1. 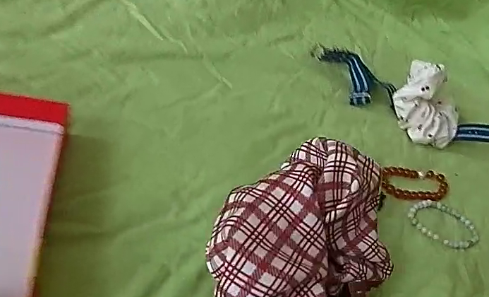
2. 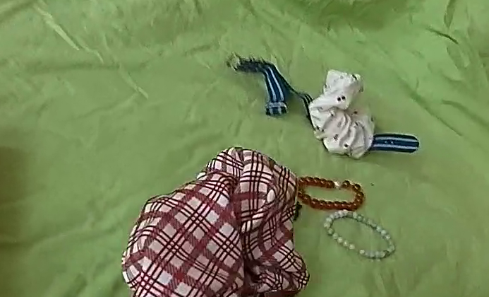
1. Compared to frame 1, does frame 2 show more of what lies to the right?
yes
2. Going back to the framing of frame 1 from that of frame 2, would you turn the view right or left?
left
